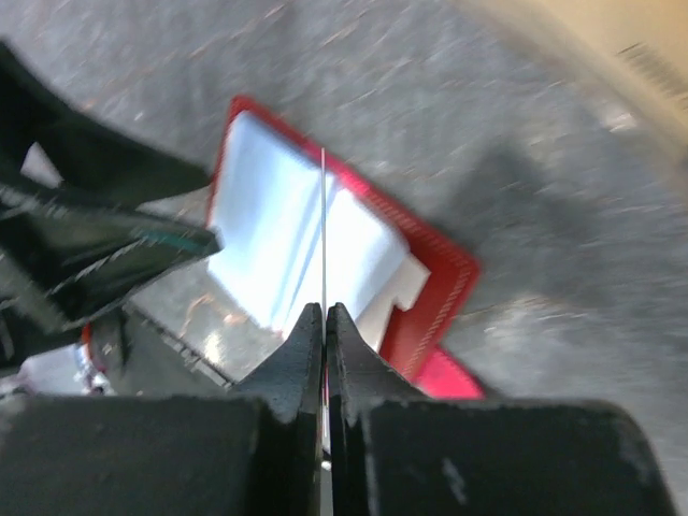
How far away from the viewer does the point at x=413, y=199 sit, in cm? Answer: 18.6
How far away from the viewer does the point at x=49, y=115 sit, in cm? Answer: 22.6
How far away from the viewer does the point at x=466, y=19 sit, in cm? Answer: 15.8
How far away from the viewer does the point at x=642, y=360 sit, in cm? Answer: 14.2
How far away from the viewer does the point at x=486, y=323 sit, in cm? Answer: 17.5
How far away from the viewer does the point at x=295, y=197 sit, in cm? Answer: 21.3
